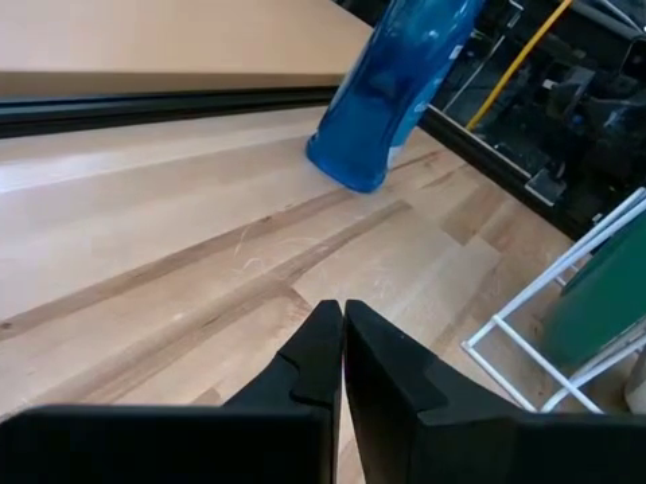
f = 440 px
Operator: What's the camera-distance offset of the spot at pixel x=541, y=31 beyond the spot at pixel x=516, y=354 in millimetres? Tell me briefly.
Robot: I'd say 579 millimeters.
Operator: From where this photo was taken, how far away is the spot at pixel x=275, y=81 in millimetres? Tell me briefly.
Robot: Depth: 664 millimeters.
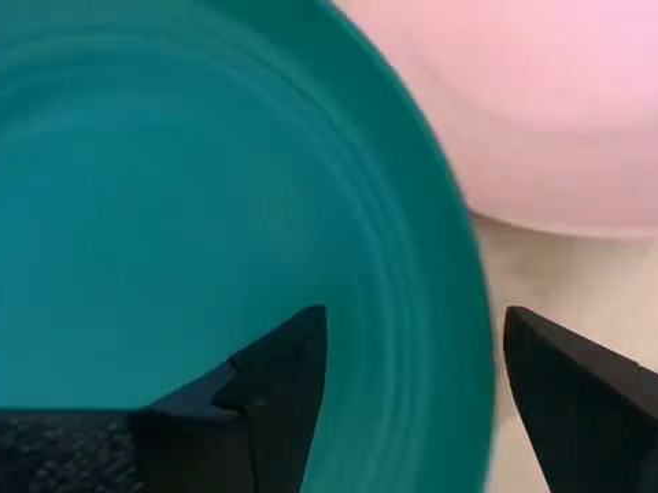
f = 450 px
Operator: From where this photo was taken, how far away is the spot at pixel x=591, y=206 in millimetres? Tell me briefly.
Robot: Depth: 132 millimeters.
